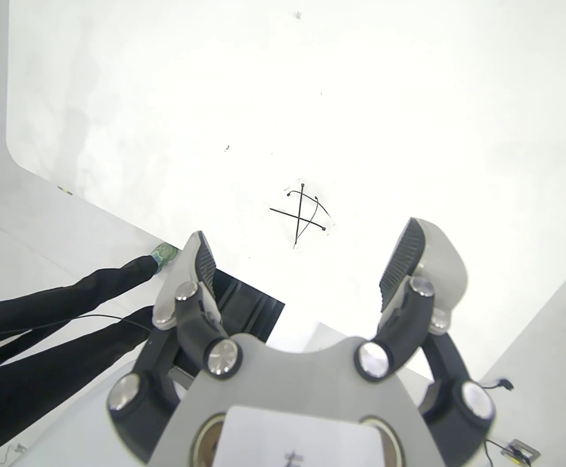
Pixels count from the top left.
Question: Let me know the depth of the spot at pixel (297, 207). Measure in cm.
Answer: 31.7 cm.

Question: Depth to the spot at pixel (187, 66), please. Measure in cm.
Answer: 31.3 cm.

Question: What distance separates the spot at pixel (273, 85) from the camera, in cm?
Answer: 29.4 cm.

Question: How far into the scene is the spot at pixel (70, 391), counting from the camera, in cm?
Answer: 60.4 cm.

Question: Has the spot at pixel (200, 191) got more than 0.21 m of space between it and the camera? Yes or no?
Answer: Yes.

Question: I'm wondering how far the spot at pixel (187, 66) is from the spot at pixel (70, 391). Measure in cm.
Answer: 99.1 cm.

